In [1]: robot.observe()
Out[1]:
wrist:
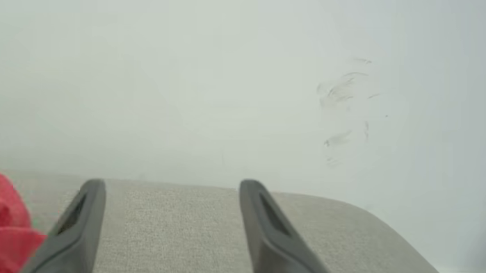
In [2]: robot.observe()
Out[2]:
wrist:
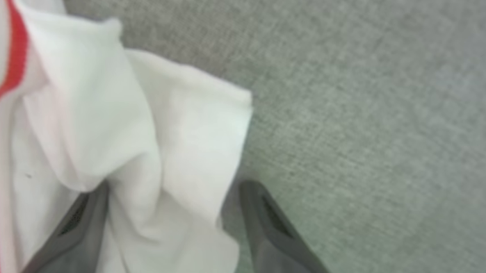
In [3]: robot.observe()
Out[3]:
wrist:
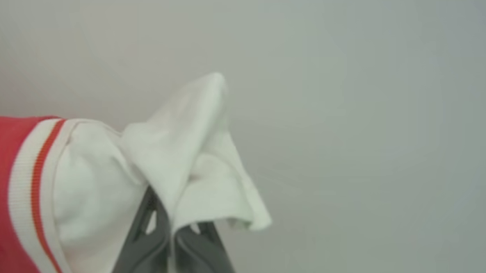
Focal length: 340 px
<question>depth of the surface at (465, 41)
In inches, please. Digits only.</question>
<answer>10.7</answer>
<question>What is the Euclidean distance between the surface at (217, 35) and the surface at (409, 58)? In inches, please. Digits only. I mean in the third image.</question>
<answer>5.5</answer>
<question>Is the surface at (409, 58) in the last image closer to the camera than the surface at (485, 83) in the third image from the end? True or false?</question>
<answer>true</answer>
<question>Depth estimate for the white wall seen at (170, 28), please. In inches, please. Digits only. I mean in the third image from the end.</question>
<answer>21.7</answer>
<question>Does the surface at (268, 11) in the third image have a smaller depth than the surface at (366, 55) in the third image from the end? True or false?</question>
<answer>true</answer>
